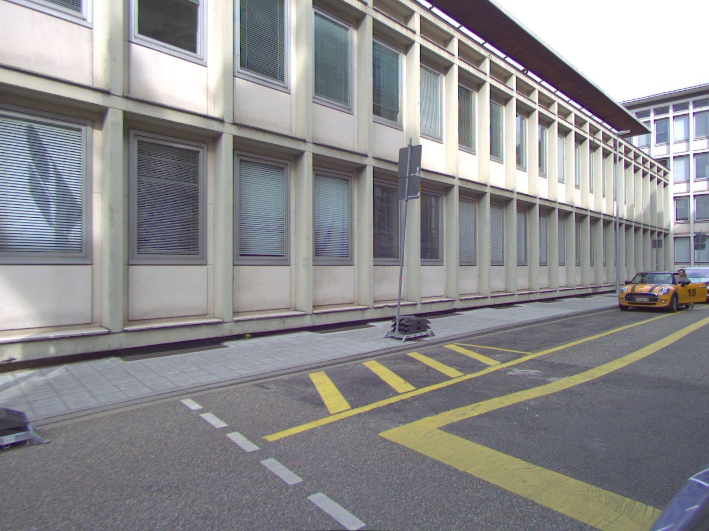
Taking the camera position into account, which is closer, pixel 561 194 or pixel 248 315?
pixel 248 315

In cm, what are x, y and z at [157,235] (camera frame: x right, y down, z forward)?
(-354, -52, 784)

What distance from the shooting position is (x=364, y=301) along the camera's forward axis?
11.1m

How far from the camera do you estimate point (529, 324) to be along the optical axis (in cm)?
1171

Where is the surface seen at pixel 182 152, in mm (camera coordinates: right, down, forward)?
(-3572, -2248, 9054)

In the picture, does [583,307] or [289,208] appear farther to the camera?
[583,307]

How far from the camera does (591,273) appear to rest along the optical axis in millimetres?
21776

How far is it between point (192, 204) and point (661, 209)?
35287 millimetres

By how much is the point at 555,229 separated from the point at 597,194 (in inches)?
244

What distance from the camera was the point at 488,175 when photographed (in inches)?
594

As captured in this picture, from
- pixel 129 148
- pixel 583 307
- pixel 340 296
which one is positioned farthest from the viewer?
pixel 583 307

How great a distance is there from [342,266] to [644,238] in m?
26.0

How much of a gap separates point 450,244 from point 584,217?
38.6ft

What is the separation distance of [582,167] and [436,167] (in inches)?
482

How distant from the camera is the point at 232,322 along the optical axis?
8.43 meters

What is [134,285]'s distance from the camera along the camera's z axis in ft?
24.6

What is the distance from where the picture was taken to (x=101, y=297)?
719cm

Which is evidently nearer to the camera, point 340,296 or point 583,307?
point 340,296

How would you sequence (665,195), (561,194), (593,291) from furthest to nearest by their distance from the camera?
(665,195), (593,291), (561,194)

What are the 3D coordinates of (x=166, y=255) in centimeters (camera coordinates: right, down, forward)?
(-339, -18, 790)

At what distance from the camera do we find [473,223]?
595 inches

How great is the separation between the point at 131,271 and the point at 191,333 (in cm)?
145

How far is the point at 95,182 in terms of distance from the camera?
7.11 meters
